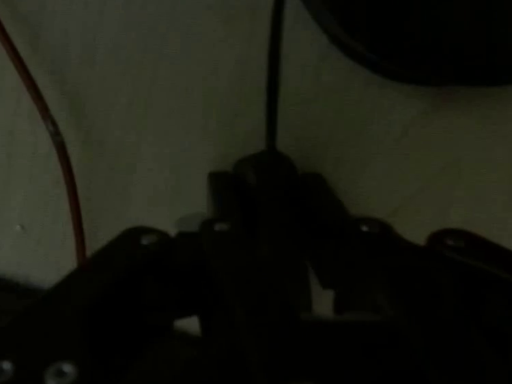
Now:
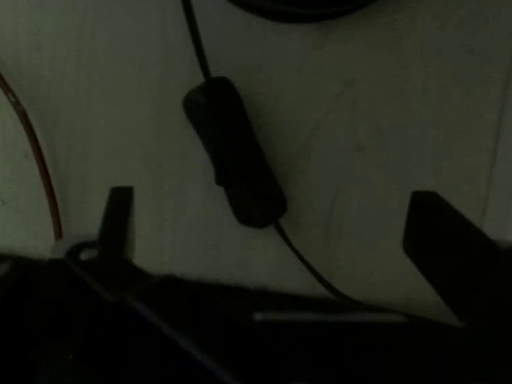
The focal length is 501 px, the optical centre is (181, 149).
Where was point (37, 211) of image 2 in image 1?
[60, 243]
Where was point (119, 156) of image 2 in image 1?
[162, 200]
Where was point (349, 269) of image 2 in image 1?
hidden
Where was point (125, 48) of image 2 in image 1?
[193, 79]
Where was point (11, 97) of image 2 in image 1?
[48, 121]
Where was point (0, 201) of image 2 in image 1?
[19, 226]
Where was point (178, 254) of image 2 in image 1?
hidden
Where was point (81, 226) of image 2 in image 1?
hidden
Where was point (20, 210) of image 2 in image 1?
[41, 239]
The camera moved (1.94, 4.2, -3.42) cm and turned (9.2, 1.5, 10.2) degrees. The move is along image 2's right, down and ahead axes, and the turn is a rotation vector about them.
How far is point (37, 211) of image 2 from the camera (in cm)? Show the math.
In image 1: (60, 243)
Lens distortion: small
With the camera's turn undone = (60, 243) rotated by (-9.2, -1.5, -10.2) degrees = (67, 353)
Disparity in y = 353 - 211 = 142 px
Pixels from centre = 353 - 149 = 204 px
Depth = (focal length · move down - pixels from centre · move ahead) / disparity = (501 · 4.2 - 204 · (-3.42)) / 142 = (2104.2 - (-697.68)) / 142 = 2801.88 / 142 = 19.7 cm
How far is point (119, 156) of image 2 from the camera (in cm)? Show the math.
In image 1: (162, 200)
Lens distortion: small
With the camera's turn undone = (162, 200) rotated by (-9.2, -1.5, -10.2) degrees = (165, 287)
Disparity in y = 287 - 156 = 131 px
Pixels from centre = 287 - 149 = 138 px
Depth = (focal length · move down - pixels from centre · move ahead) / disparity = (501 · 4.2 - 138 · (-3.42)) / 131 = (2104.2 - (-471.96)) / 131 = 2576.16 / 131 = 19.7 cm
